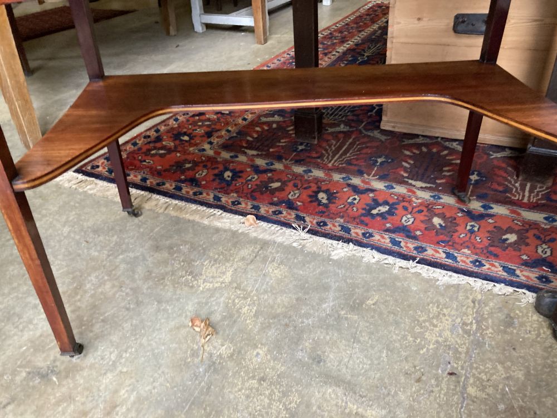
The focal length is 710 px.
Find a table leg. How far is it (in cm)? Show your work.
Pixel: (121, 179)
Opposite edges: (111, 142), (131, 215)
Size in the image = √((131 - 111)² + (215 - 142)²) = 76 px
True size ≈ 15.3 cm
Distance = focal length · true size / size in the image = 710 · 15.3 / 76 = 142.9 cm
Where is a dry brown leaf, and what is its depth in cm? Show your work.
Pixel: (202, 331)
Opposite edges: (198, 316), (202, 361)
Size in the image = √((202 - 198)² + (361 - 316)²) = 45 px
True size ≈ 7.6 cm
Distance = focal length · true size / size in the image = 710 · 7.6 / 45 = 119.9 cm
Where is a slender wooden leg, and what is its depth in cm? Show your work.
Pixel: (467, 155)
Opposite edges: (459, 198), (475, 112)
Size in the image = √((475 - 459)² + (198 - 112)²) = 87 px
True size ≈ 17.4 cm
Distance = focal length · true size / size in the image = 710 · 17.4 / 87 = 142.0 cm
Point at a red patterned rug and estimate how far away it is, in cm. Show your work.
Pixel: (57, 20)
Opposite edges: (18, 27), (132, 10)
Size in the image = √((132 - 18)² + (27 - 10)²) = 115 px
True size ≈ 51.5 cm
Distance = focal length · true size / size in the image = 710 · 51.5 / 115 = 318.0 cm
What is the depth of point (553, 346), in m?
1.15
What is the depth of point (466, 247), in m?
1.33
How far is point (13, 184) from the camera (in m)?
1.02
